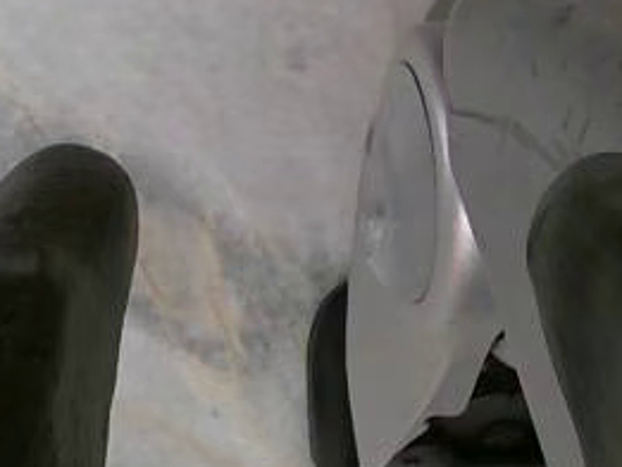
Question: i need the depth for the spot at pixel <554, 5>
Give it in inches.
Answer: 7.0 inches

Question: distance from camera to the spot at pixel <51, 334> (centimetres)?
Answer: 6.9 centimetres

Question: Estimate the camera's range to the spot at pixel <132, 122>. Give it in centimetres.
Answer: 55.1 centimetres

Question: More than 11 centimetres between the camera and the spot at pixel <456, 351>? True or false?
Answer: true

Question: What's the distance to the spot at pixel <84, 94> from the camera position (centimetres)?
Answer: 55.0 centimetres

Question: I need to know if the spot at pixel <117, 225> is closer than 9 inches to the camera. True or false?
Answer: true

